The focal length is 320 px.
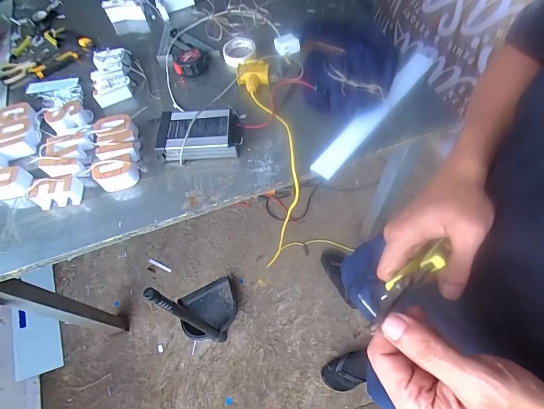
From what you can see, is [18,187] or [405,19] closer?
[18,187]

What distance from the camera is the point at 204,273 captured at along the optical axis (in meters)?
1.40

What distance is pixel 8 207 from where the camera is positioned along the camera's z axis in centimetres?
76.2

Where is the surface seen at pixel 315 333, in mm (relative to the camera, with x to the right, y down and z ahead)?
(168, 503, 1252)

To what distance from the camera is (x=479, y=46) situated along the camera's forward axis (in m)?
1.32

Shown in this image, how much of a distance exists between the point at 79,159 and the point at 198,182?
0.29 meters

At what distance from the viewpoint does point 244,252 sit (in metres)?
1.44

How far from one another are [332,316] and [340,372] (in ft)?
0.66

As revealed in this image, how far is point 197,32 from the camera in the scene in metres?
1.00

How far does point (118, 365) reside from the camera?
1.27 meters

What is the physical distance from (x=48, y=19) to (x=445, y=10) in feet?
5.17

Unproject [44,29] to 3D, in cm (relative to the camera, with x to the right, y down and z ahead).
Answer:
(-81.2, -62.3, 115.1)

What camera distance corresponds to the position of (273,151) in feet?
2.40

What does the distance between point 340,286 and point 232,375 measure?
0.53m

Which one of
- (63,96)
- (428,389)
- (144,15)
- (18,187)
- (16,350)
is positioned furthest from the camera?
(16,350)

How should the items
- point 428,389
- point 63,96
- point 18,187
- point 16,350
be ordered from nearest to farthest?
point 428,389, point 18,187, point 63,96, point 16,350

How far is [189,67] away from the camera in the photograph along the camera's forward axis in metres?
0.89

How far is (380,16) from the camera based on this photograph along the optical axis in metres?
1.58

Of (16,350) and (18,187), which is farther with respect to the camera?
(16,350)

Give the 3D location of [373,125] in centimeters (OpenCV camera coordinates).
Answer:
(23.4, -18.1, 74.1)

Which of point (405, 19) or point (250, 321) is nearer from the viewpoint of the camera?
point (250, 321)

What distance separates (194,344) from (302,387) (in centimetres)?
44.4

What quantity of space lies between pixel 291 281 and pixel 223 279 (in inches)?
11.62
